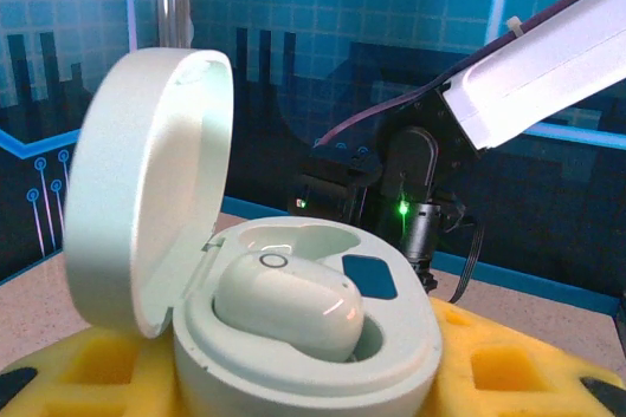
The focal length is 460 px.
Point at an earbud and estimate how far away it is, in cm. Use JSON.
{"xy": [292, 299], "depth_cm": 6.6}
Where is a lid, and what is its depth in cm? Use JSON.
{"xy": [161, 92], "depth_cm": 6.4}
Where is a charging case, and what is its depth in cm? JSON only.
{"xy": [122, 197], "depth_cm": 5.8}
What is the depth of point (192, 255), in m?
0.094
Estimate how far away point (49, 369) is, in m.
0.067
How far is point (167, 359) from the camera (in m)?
0.070
